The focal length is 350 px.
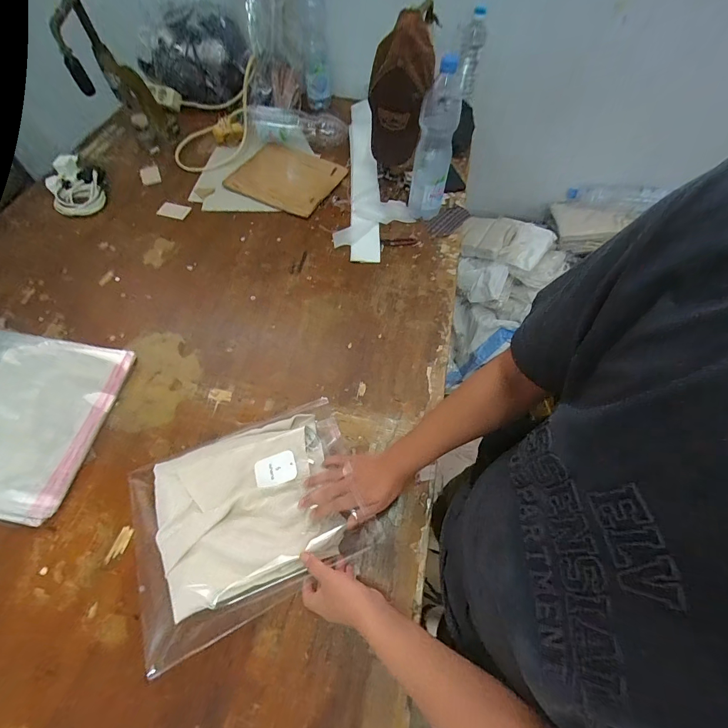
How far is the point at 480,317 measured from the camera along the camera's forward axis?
4.217 feet

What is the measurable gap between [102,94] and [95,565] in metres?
1.103

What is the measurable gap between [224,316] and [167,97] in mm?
868

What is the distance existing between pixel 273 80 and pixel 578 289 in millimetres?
1203

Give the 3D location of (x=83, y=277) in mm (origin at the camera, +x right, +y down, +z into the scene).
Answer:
(-651, -200, 800)

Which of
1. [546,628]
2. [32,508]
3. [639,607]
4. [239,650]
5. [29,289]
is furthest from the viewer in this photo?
[29,289]

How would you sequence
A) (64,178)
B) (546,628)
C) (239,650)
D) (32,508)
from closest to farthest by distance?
(546,628) < (239,650) < (32,508) < (64,178)

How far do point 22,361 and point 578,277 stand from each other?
903 millimetres

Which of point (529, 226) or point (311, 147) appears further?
point (529, 226)

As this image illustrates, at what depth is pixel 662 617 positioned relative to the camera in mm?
185

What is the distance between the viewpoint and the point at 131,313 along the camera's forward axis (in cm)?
75.7

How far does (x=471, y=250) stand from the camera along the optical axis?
127.6 cm

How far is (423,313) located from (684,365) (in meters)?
0.602

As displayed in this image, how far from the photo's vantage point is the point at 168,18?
100.5 cm

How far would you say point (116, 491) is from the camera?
0.592m

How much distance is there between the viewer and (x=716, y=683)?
0.157 m

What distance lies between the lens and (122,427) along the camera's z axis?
2.115 ft

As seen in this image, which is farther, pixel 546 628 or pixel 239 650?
pixel 239 650

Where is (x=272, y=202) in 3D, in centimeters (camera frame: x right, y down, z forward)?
(-24.8, -43.9, 93.9)

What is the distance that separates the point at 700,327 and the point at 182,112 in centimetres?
143.0

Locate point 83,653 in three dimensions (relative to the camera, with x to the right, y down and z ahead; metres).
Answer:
(-0.400, 0.413, 0.492)

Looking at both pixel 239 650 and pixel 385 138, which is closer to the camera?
pixel 239 650

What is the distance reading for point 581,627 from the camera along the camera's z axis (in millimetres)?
231
